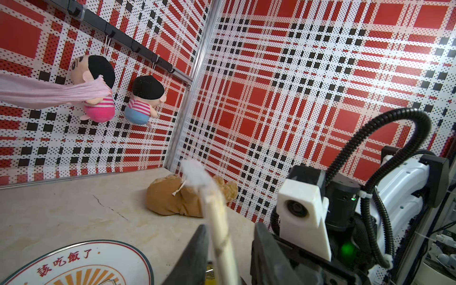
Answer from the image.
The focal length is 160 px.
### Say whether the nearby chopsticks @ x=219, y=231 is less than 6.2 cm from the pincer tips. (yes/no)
Yes.

